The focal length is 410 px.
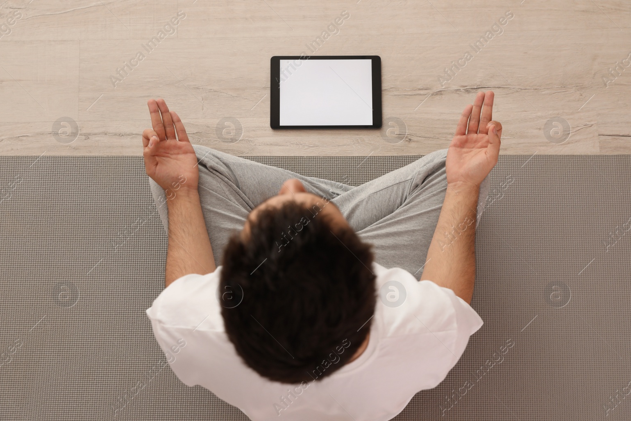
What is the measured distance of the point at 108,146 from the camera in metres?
1.04

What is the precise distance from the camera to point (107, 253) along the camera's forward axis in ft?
3.21

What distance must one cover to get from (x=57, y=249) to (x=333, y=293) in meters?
0.81

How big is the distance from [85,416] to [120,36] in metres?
0.95

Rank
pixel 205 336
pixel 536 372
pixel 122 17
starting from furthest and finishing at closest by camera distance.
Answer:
pixel 122 17, pixel 536 372, pixel 205 336

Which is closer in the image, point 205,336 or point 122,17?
point 205,336

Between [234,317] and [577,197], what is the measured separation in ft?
2.97

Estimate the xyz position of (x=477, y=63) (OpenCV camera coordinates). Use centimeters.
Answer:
(43, -39, 110)

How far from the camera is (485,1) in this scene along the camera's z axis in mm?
1127

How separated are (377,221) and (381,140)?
302 mm

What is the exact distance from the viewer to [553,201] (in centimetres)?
100

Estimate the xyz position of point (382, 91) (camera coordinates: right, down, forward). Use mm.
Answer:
(177, -314, 1089)

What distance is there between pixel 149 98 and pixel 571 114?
1.10m

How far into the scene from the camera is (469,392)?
932mm

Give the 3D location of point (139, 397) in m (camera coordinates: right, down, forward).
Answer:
(-0.40, 0.42, 0.93)

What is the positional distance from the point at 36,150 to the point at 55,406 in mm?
620

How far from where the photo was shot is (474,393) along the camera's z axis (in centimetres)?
93

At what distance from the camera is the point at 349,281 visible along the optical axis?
0.50m

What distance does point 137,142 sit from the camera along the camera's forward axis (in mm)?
1047

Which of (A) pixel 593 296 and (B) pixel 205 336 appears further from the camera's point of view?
(A) pixel 593 296

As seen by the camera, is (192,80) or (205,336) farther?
(192,80)

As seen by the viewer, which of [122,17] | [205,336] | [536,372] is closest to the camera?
[205,336]

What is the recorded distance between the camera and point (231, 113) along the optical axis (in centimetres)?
107
